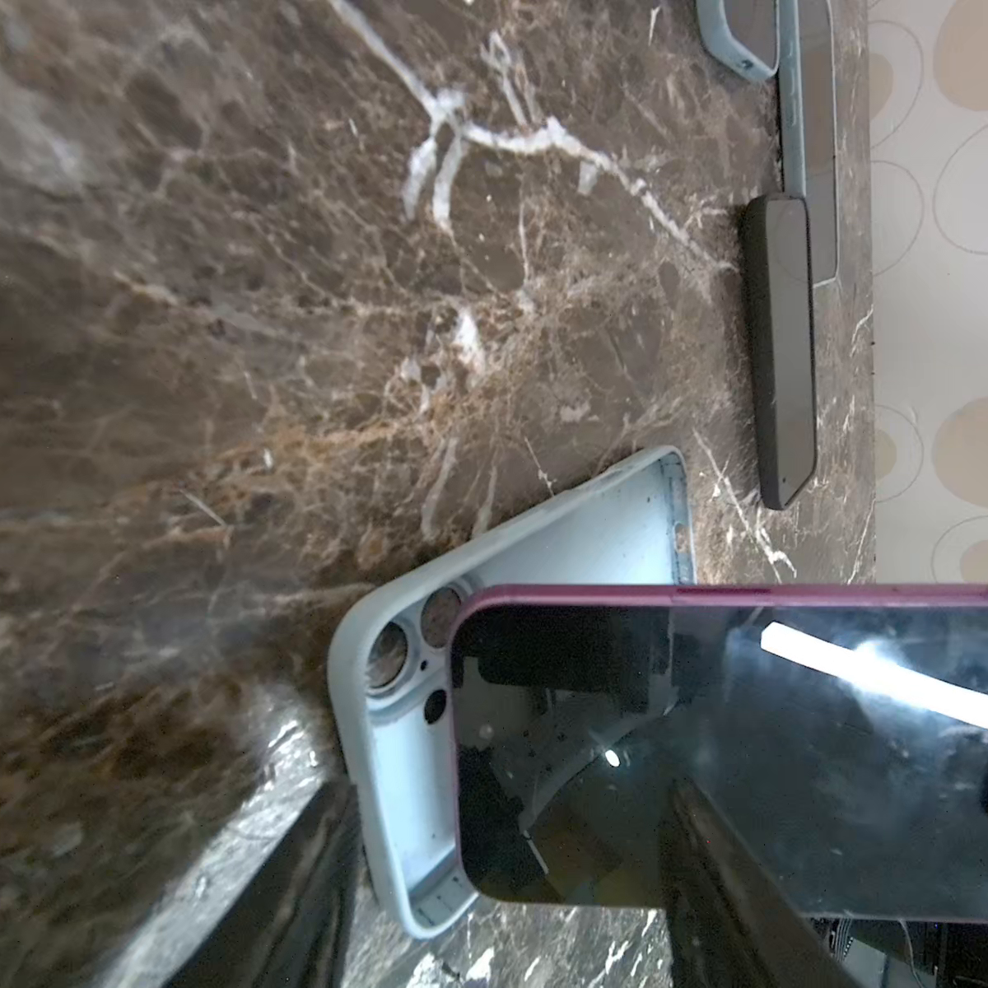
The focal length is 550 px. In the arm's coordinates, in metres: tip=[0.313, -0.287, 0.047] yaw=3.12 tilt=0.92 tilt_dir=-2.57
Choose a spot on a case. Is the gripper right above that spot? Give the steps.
Case: at (400, 769)
Where the gripper would land: (379, 749)
Gap right in the image ≈ 0.006 m
Gap up in the image ≈ -0.006 m
Image right, in the arm's axes = (cos(yaw), sin(yaw)) = (cos(3.12), sin(3.12)) = (-1.000, 0.022)
Image up, in the arm's axes = (-sin(yaw), cos(yaw)) = (-0.022, -1.000)
Move = gap right × image right + gap up × image up = 0.006 × (-1.000, 0.022) + (-0.006) × (-0.022, -1.000) = (-0.006, 0.006) m
Goal = tip + move = (0.313, -0.287) + (-0.006, 0.006) = (0.307, -0.281) m
Length of the move = √((-0.006)² + 0.006²) = 0.008 m
Lined up (within 0.02 m)? 0.008 < 0.02, so yes
